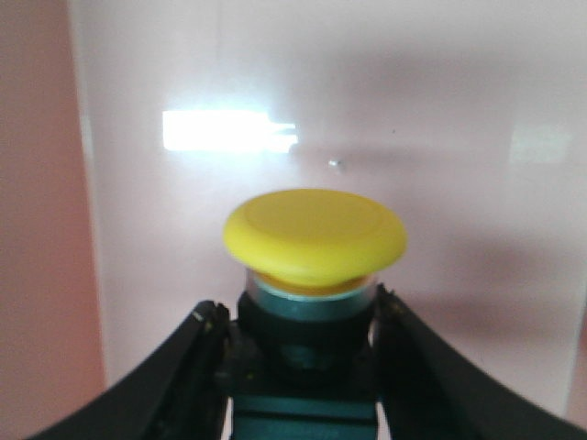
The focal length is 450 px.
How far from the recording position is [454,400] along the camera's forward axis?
0.069 m

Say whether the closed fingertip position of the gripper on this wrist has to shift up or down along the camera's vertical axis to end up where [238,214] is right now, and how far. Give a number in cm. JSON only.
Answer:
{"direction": "up", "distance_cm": 3.1}

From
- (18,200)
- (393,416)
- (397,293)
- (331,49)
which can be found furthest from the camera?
(397,293)

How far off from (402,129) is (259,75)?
0.207 ft

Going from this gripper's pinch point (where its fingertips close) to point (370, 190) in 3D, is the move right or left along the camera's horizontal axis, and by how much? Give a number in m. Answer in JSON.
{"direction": "right", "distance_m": 0.031}

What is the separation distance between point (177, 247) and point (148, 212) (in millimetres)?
20

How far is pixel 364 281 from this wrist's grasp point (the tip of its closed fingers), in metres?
0.030

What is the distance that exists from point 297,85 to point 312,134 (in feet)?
0.067

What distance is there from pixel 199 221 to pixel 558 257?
157 mm

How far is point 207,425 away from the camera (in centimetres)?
6.4

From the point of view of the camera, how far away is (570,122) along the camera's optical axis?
18.4 centimetres

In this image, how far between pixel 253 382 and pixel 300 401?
1.1cm

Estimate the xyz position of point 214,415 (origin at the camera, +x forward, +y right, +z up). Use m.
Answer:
(0.067, -0.011, -0.030)

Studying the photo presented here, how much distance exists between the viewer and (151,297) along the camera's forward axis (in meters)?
0.209

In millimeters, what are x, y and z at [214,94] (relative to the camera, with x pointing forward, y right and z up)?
(188, -32, 47)

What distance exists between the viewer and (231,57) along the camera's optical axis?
184 millimetres

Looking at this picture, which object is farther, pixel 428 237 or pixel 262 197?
pixel 428 237

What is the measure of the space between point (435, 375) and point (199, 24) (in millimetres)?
158

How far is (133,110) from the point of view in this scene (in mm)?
190

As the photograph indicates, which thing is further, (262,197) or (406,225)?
(406,225)

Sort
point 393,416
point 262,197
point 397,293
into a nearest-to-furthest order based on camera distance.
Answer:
point 393,416, point 262,197, point 397,293

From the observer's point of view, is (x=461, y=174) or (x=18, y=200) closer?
(x=18, y=200)

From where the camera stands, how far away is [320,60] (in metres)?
0.183

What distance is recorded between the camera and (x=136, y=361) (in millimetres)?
217

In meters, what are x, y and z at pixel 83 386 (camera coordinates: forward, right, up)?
(0.202, -0.091, -0.078)

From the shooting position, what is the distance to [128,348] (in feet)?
0.709

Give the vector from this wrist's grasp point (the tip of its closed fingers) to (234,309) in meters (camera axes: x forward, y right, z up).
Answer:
(0.093, -0.029, -0.014)
